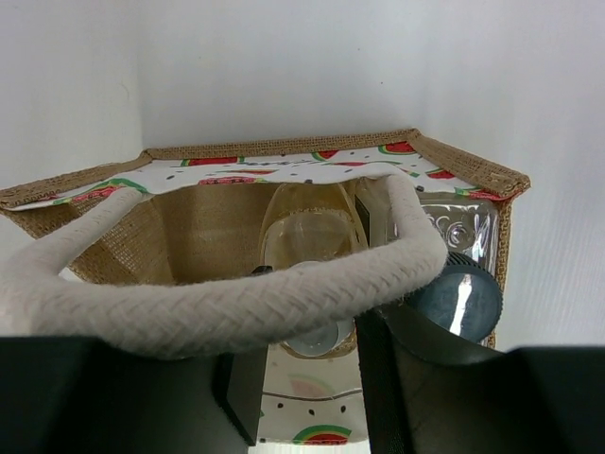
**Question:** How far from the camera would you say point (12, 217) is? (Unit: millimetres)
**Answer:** 149 millimetres

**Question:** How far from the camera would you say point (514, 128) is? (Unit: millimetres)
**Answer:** 292 millimetres

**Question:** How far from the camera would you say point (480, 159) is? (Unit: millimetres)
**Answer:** 175 millimetres

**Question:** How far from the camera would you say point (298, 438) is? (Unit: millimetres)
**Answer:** 196 millimetres

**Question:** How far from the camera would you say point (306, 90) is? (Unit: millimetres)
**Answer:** 288 millimetres

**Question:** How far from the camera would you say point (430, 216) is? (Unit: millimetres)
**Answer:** 147 millimetres

